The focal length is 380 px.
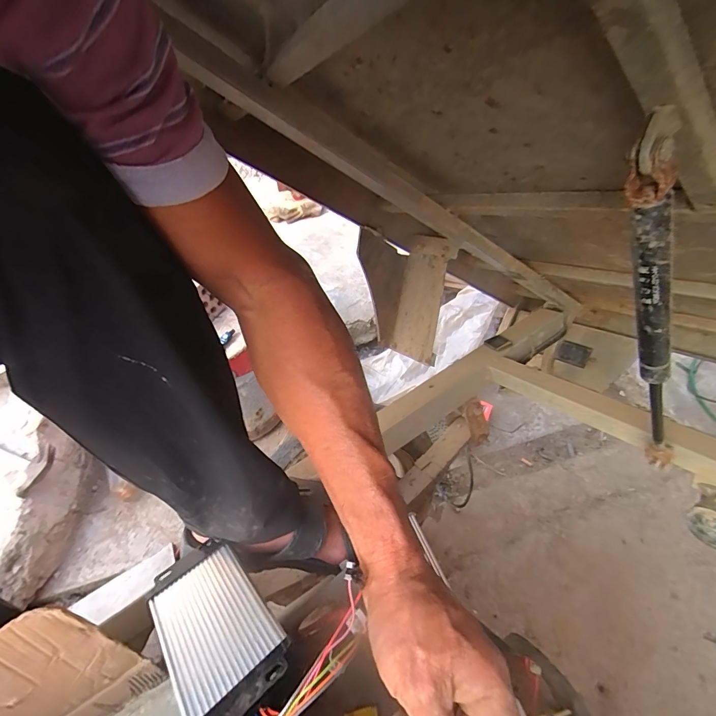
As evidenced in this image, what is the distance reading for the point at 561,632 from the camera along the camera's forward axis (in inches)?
31.13

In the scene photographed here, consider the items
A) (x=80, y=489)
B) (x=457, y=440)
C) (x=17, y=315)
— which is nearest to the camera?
(x=17, y=315)

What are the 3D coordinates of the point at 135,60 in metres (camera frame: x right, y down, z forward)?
(-0.106, -0.142, 0.179)

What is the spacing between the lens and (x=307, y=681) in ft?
0.87

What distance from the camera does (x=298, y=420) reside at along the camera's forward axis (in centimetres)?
29.5

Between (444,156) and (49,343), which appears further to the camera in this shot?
(444,156)

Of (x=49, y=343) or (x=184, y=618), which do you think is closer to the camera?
(x=49, y=343)

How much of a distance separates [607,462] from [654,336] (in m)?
1.00

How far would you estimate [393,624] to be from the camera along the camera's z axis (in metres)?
0.23

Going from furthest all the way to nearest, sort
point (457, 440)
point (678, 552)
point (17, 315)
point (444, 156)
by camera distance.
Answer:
point (678, 552) > point (457, 440) > point (444, 156) > point (17, 315)

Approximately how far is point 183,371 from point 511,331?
62.0 cm

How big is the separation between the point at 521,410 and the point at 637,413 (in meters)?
0.76

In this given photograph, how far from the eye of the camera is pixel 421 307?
69.3 centimetres

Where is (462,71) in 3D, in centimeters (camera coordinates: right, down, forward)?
(7.5, -20.6, 27.0)

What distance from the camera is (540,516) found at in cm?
97.3

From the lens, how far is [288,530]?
40.6 cm

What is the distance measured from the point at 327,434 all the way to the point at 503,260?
18.60 inches

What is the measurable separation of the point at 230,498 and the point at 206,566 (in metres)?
0.10

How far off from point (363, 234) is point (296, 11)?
0.40 meters

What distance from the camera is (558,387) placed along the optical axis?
22.46 inches

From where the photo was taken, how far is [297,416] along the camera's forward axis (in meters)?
0.29

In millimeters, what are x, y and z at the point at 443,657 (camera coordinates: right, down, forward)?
(50, 174, 218)
